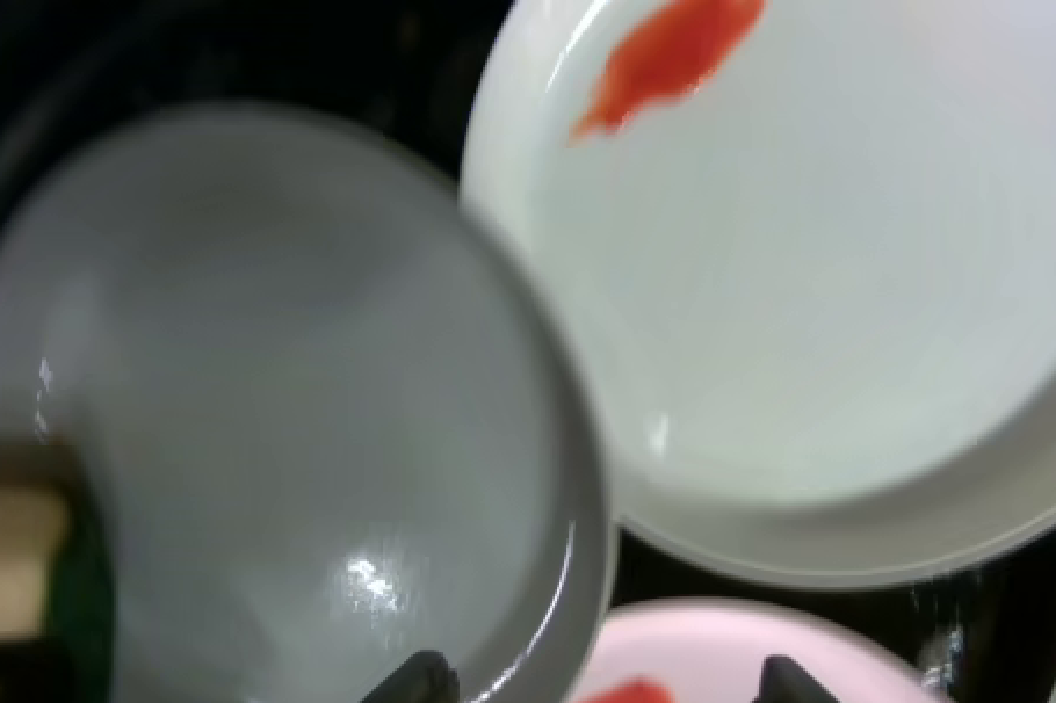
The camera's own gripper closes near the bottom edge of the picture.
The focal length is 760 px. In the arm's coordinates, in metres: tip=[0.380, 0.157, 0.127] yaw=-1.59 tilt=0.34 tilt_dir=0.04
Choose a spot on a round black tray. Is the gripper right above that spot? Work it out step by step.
Round black tray: pixel (61, 68)
Where the gripper would land: (608, 505)
Offset right in the picture ≈ -0.154 m
Offset up in the picture ≈ 0.119 m
Picture right, in the arm's axes = (cos(yaw), sin(yaw)) = (cos(-1.59), sin(-1.59)) = (-0.019, -1.000)
Picture up, in the arm's axes = (-sin(yaw), cos(yaw)) = (1.000, -0.019)
Move = offset right × picture right + offset up × picture up = -0.154 × (-0.019, -1.000) + 0.119 × (1.000, -0.019) = (0.122, 0.152) m
New position = tip + move = (0.380, 0.157) + (0.122, 0.152) = (0.502, 0.309) m
Length of the move = √(0.122² + 0.152²) = 0.195 m
Lined up (within 0.02 m)? 0.195 ≥ 0.02, so no
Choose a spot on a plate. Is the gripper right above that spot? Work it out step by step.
Plate: pixel (887, 247)
Where the gripper would land: (608, 505)
Offset right in the picture ≈ 0.074 m
Offset up in the picture ≈ 0.069 m
Picture right, in the arm's axes = (cos(yaw), sin(yaw)) = (cos(-1.59), sin(-1.59)) = (-0.019, -1.000)
Picture up, in the arm's axes = (-sin(yaw), cos(yaw)) = (1.000, -0.019)
Move = offset right × picture right + offset up × picture up = 0.074 × (-0.019, -1.000) + 0.069 × (1.000, -0.019) = (0.068, -0.075) m
New position = tip + move = (0.380, 0.157) + (0.068, -0.075) = (0.448, 0.082) m
Length of the move = √(0.068² + (-0.075)²) = 0.101 m
Lined up (within 0.02 m)? 0.101 ≥ 0.02, so no
